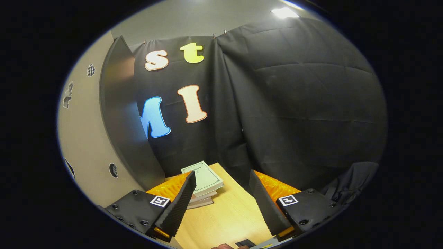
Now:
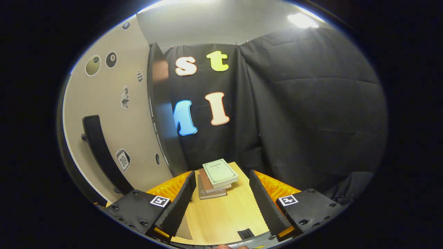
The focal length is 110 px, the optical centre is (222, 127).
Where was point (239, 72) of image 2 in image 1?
[216, 63]
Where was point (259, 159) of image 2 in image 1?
[245, 157]
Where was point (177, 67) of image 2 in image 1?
[146, 61]
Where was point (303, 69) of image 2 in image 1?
[288, 55]
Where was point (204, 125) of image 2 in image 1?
[178, 124]
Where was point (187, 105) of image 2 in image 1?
[156, 102]
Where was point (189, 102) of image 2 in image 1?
[159, 99]
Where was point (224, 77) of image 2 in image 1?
[199, 69]
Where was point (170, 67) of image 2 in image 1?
[138, 62]
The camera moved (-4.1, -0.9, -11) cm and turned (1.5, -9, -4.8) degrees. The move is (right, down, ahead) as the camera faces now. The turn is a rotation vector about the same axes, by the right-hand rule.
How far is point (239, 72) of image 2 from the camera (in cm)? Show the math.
Same point in image 1: (216, 63)
Lens distortion: too large to triangulate
Depth ≈ 93.3 cm
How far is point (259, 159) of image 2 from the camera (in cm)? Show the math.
Same point in image 1: (245, 157)
Lens distortion: too large to triangulate
Depth ≈ 93.4 cm
